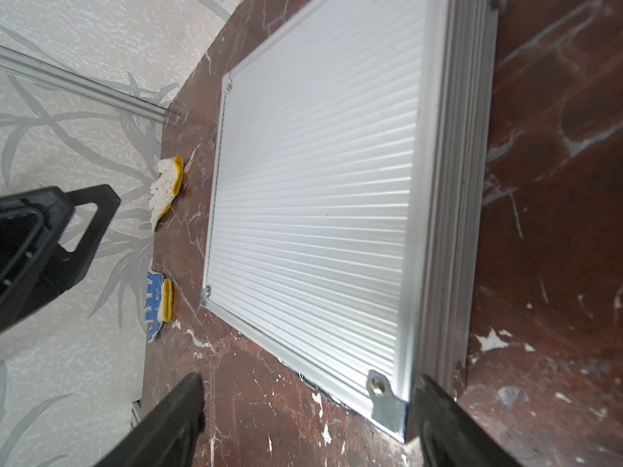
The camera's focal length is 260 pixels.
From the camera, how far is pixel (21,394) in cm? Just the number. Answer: 53.2
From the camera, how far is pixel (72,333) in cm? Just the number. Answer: 59.0
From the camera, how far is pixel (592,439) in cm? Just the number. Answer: 10.9
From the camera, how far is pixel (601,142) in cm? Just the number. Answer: 11.4
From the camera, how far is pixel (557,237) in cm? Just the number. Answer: 12.1
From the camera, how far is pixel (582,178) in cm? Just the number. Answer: 11.7
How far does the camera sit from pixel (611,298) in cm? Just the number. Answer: 10.8
